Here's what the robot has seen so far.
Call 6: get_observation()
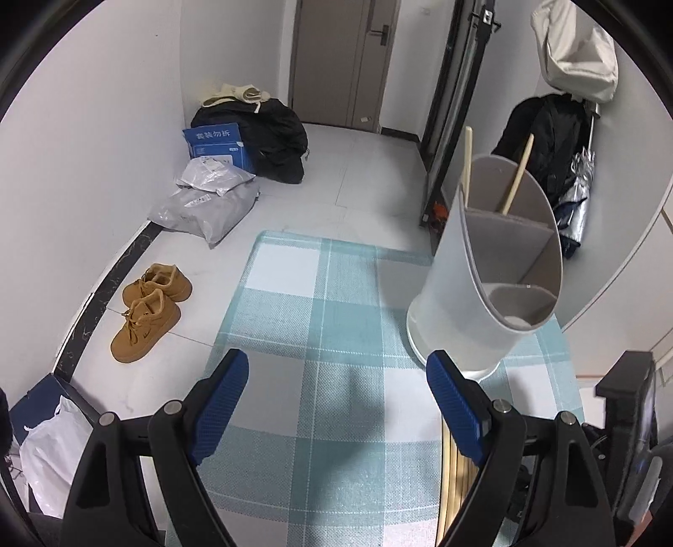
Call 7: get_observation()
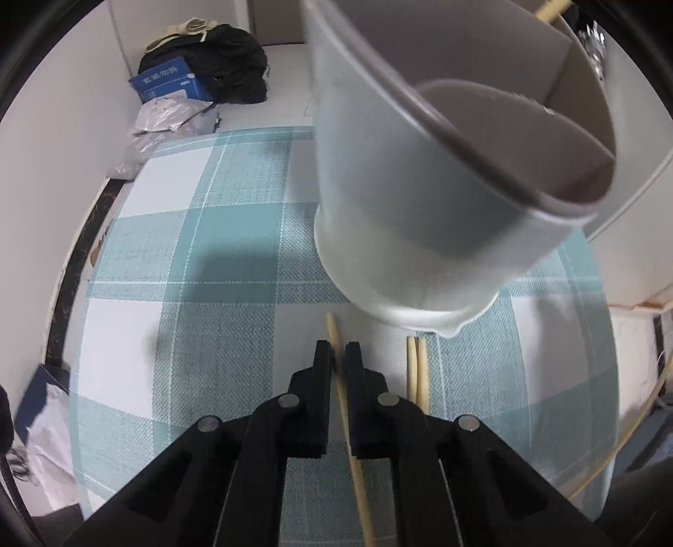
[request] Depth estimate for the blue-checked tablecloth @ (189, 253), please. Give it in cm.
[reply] 14.6
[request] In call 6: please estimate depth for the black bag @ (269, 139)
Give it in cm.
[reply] 100.5
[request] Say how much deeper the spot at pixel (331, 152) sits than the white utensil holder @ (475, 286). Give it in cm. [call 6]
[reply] 145.4
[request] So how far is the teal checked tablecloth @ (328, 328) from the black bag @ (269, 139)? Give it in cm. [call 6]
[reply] 107.3
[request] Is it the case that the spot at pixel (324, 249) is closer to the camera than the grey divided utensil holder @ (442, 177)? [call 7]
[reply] No
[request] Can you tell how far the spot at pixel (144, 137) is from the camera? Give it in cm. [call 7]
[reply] 66.7
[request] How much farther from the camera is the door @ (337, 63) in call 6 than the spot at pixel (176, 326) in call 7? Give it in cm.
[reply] 148.7
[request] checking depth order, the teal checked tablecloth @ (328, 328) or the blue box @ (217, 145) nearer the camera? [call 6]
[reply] teal checked tablecloth
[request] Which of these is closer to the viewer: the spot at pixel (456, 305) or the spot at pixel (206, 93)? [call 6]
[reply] spot at pixel (456, 305)
